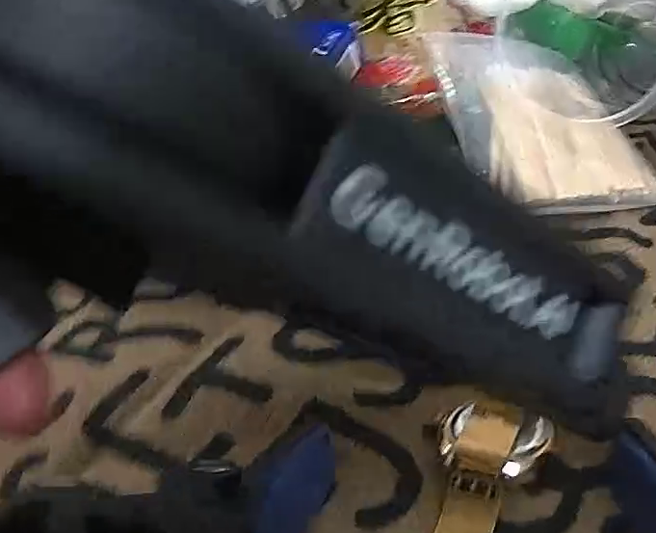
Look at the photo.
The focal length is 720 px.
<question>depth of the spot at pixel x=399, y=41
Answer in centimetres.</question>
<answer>26.9</answer>
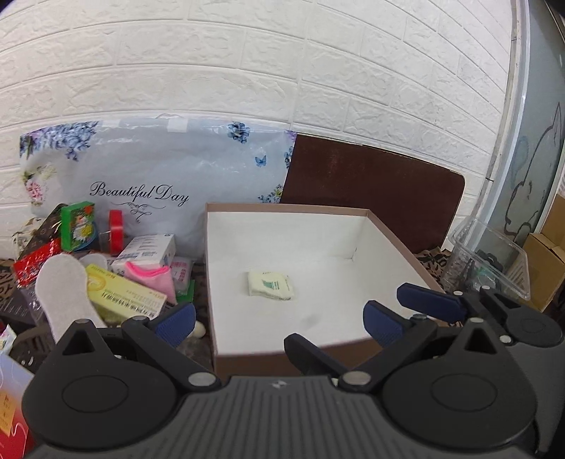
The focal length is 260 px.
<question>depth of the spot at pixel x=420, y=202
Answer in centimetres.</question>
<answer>53.0</answer>
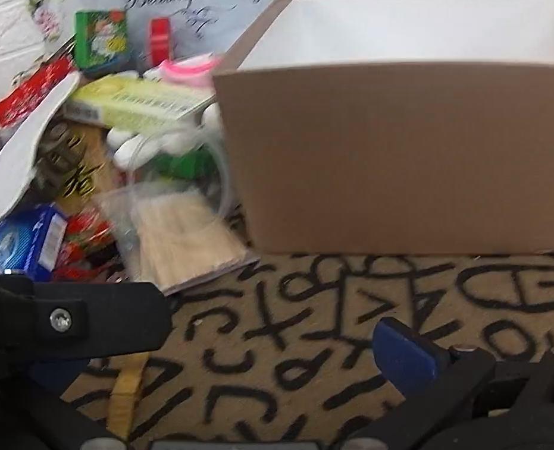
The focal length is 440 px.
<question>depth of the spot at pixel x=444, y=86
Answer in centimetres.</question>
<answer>17.9</answer>
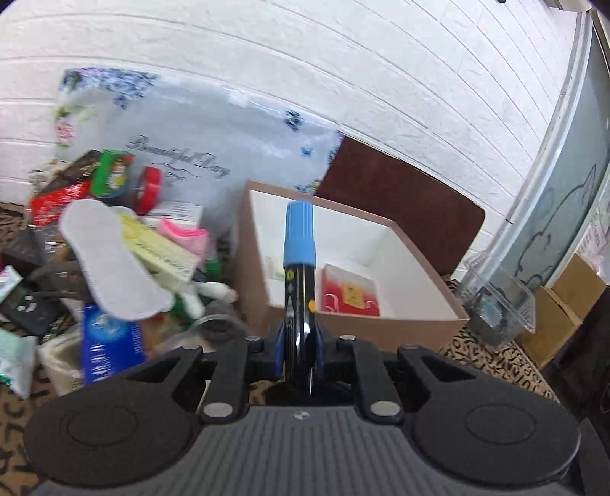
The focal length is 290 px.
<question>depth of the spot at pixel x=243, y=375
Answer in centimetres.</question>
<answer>7.6</answer>
